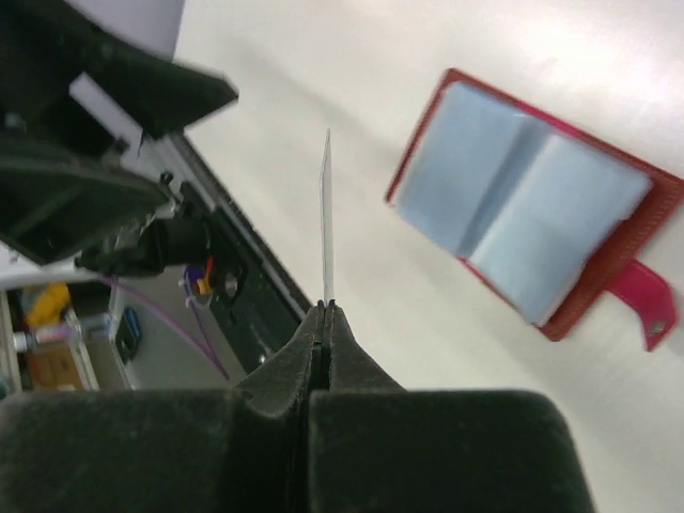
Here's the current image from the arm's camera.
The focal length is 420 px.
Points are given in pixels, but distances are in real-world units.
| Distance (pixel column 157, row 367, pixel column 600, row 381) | 71.9 centimeters |
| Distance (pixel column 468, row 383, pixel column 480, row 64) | 21.1 centimeters |
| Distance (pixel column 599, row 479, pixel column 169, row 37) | 73.0 centimeters |
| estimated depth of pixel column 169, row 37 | 62.8 centimeters |
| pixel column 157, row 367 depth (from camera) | 75.0 centimeters |
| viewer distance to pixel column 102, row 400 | 3.4 centimeters |
